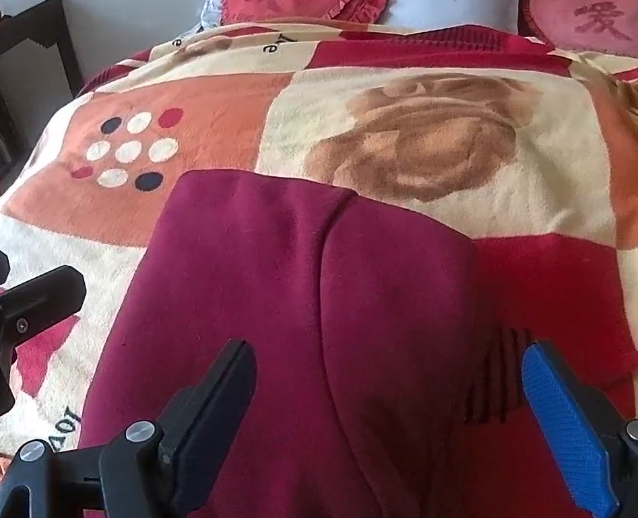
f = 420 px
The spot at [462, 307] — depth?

about 18.9 centimeters

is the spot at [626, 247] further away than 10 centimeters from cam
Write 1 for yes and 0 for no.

1

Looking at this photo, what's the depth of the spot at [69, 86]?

about 161.0 centimeters

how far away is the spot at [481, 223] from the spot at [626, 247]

about 11.9 centimeters

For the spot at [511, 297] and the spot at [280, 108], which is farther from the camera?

the spot at [280, 108]

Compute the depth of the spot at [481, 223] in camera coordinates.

about 27.7 centimeters

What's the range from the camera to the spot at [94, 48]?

about 148.4 centimeters

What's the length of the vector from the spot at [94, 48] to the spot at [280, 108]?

about 164.8 centimeters

